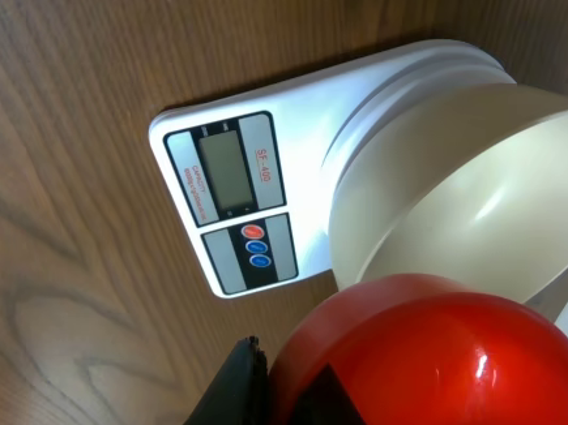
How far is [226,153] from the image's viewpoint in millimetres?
221

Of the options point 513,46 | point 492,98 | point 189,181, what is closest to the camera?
point 492,98

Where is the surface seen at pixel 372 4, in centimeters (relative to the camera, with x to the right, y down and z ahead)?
(4.5, -10.6, 21.5)

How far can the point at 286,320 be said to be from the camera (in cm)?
38.1

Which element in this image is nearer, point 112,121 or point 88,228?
point 112,121

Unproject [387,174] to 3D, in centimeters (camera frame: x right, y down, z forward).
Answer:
(4.5, -1.7, 18.8)

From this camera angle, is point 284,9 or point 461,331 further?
point 284,9

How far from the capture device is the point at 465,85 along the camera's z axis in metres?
0.21

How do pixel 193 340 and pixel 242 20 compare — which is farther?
pixel 193 340

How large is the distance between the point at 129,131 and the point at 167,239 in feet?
0.27

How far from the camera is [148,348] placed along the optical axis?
1.107 feet

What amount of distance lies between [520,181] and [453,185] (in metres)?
0.04

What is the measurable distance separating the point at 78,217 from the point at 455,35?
23.8cm

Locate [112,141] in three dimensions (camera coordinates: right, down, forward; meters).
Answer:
(-0.087, -0.036, 0.213)

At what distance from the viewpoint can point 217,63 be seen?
206 mm

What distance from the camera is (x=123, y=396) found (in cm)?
36.9

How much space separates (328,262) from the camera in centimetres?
30.7

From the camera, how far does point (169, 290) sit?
0.985 ft

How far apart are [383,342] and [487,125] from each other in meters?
0.11

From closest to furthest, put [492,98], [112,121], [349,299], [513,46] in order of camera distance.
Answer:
[349,299], [492,98], [112,121], [513,46]

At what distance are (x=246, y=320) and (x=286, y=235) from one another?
118mm

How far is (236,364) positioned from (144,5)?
162mm

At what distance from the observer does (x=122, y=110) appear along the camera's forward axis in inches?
8.05
